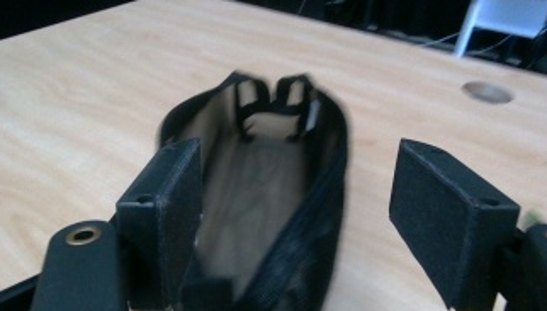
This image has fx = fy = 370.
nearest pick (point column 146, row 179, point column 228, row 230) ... point column 146, row 179
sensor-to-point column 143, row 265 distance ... 2.8 inches
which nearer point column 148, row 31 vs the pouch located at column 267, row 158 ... the pouch located at column 267, row 158
